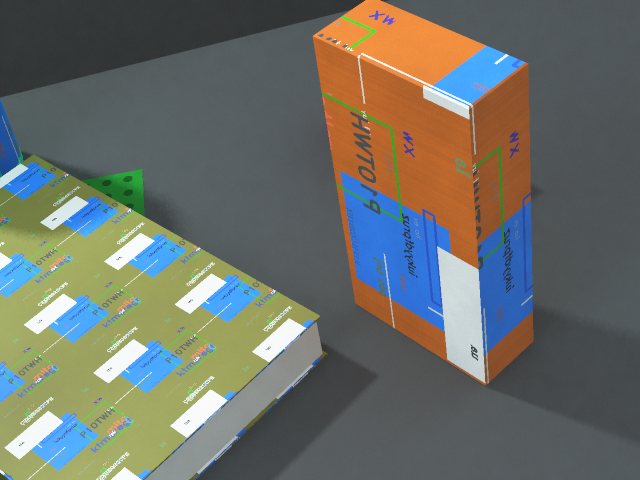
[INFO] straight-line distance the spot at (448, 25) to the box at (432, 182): 32 cm
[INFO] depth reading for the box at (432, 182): 53 cm
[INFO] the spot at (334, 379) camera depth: 61 cm
